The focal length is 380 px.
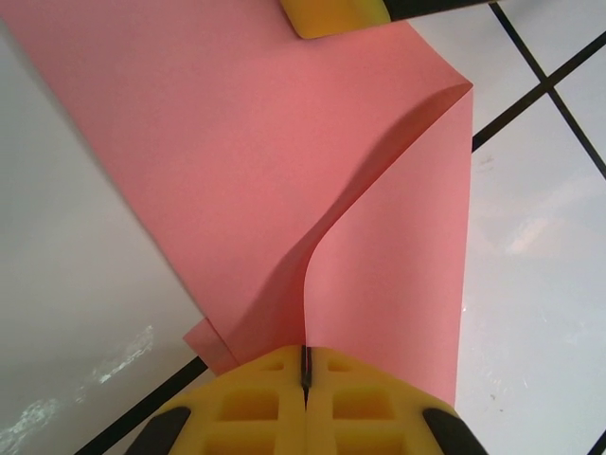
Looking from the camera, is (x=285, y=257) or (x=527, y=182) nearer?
(x=285, y=257)

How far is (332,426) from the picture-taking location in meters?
0.06

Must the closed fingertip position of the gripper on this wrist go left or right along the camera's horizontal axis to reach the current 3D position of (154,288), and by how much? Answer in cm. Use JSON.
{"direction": "left", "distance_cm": 3.7}

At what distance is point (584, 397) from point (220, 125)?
0.457 feet

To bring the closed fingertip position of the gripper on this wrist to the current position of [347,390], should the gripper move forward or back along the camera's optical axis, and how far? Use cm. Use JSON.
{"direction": "back", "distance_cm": 2.3}

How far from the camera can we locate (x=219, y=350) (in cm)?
9.3

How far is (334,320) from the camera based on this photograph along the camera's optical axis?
0.10 m

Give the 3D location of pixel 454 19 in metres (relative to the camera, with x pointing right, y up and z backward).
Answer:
(0.051, 0.069, -0.123)

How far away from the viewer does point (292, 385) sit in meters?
0.07

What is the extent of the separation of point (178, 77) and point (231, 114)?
0.65 inches

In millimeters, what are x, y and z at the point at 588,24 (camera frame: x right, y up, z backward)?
(106, 76, -138)

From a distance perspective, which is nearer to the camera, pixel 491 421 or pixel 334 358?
pixel 334 358

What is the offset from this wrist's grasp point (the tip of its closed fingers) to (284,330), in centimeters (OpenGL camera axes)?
(-0.6, 0.8, -0.2)

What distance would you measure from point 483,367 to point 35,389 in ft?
0.38

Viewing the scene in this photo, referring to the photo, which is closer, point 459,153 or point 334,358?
point 334,358

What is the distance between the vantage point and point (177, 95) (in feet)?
0.32

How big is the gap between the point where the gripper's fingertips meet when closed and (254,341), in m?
0.01

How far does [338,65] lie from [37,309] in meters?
0.10

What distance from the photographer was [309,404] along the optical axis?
6.5cm

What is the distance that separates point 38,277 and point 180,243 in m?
0.03

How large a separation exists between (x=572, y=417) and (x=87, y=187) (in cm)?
15.5

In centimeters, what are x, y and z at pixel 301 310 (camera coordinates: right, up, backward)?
(0.0, -2.1, -9.7)

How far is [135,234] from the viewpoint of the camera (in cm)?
9.1

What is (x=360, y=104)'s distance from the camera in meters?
0.11

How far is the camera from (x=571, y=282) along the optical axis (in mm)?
122
